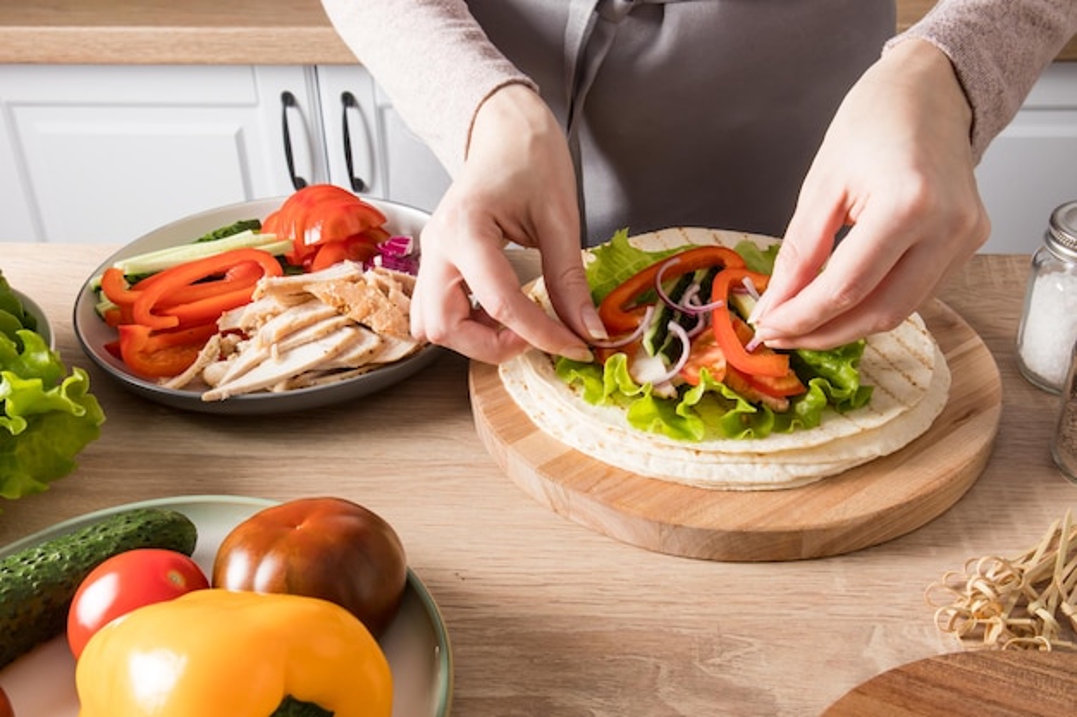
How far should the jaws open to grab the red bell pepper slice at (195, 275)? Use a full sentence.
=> A gripper closing on the red bell pepper slice at (195, 275) needs an opening of about 3.6 cm.
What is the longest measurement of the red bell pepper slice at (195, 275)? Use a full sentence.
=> The estimate for the length of the red bell pepper slice at (195, 275) is 9.2 cm.
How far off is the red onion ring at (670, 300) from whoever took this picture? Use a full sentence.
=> The red onion ring at (670, 300) lies at roughly 100.8 cm from the camera.
